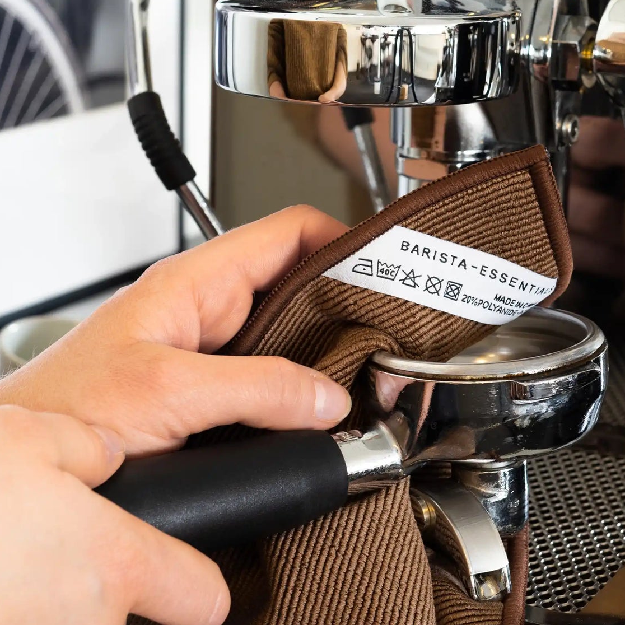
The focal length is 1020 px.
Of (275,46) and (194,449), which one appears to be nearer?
(194,449)

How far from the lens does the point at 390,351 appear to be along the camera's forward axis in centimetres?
27

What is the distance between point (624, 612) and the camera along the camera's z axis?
0.30 m

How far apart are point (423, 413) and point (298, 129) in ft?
0.86

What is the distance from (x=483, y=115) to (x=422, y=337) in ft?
0.39

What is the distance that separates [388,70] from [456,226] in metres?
0.05

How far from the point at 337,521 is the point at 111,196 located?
73 cm

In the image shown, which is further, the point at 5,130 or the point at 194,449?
the point at 5,130

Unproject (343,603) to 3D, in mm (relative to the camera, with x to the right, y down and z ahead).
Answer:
(8, 72, 253)

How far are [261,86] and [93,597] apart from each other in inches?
6.4

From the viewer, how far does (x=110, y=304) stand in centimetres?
29

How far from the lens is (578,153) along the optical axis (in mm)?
435

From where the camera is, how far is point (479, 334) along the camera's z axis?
28 cm

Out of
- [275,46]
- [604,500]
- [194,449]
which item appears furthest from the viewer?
[604,500]

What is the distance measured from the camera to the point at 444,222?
264 millimetres

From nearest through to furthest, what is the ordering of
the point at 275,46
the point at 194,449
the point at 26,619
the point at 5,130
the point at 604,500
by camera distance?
the point at 26,619 < the point at 194,449 < the point at 275,46 < the point at 604,500 < the point at 5,130

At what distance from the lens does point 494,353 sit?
305 millimetres

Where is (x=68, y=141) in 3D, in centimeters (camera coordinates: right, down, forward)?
(-21, -15, 89)

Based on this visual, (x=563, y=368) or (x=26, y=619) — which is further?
(x=563, y=368)

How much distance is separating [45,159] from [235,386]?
661 mm

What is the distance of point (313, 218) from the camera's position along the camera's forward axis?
0.31m

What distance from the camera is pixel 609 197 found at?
44 cm

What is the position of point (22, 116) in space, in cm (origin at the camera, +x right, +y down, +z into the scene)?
(-24, -16, 84)
